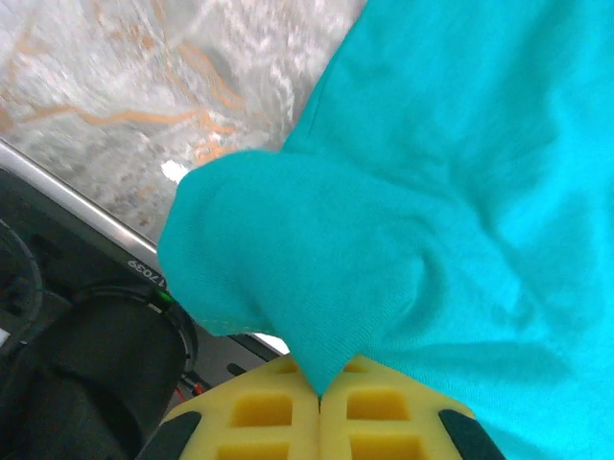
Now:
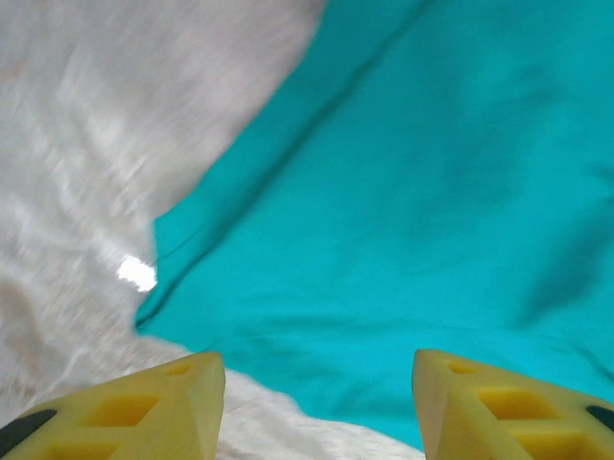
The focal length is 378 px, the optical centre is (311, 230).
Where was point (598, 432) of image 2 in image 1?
on the gripper
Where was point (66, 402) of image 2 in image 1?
on the gripper
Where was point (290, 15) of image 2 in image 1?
out of view
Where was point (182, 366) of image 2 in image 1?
on the gripper
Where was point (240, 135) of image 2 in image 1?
out of view
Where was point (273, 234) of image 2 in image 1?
out of view
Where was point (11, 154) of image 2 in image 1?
out of view
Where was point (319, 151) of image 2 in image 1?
out of view
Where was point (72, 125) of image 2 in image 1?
out of view
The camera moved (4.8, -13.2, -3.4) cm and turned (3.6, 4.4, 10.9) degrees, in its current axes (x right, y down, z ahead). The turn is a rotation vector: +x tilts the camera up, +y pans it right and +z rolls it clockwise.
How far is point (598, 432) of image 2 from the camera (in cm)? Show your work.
In image 1: it moves with the camera, so can't triangulate
Estimated depth ≈ 5.6 cm
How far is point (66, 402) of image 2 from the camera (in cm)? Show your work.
In image 1: it moves with the camera, so can't triangulate
Estimated depth ≈ 6.7 cm
